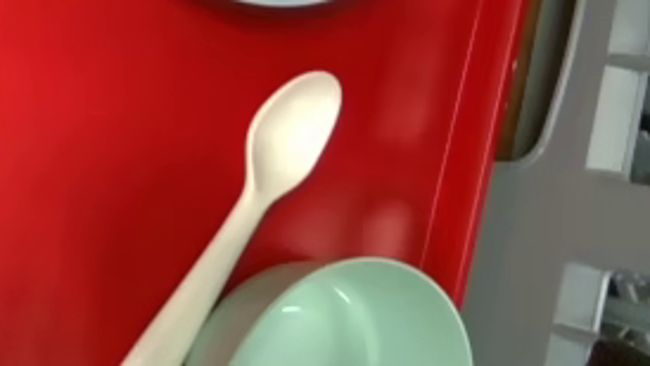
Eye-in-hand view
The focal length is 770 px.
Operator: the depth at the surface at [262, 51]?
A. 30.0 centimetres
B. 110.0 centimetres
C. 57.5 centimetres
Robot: A
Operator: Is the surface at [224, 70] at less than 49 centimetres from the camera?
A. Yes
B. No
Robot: A
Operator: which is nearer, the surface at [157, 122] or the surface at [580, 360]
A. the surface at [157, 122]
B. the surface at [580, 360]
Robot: A
